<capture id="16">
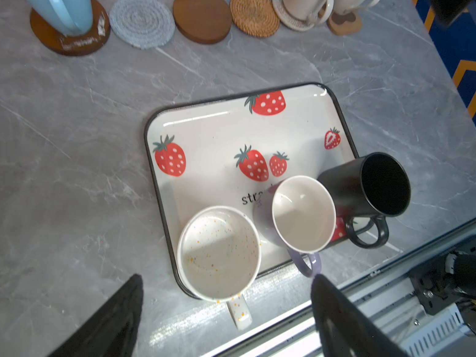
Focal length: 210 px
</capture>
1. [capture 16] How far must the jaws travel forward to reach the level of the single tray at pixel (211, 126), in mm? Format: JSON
{"estimate_mm": 278}
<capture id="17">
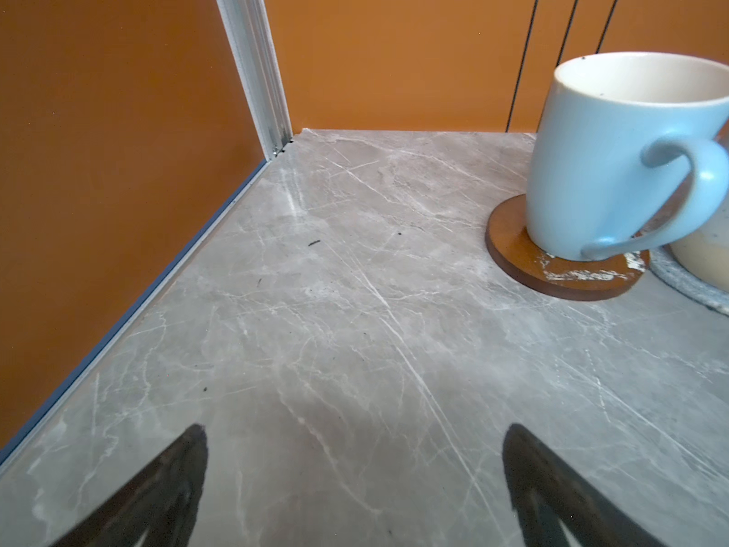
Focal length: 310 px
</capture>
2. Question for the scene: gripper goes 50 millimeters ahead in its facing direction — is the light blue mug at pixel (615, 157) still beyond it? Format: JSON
{"estimate": true}
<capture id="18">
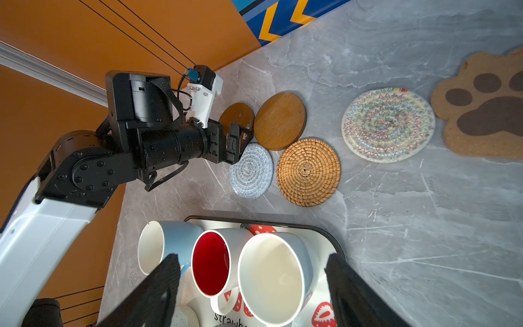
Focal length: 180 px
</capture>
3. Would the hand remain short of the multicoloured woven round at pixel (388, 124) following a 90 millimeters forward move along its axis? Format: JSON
{"estimate": true}
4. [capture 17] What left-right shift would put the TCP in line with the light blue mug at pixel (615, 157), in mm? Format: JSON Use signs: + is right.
{"right_mm": 136}
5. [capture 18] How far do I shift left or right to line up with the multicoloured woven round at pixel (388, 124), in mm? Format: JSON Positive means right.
{"right_mm": 189}
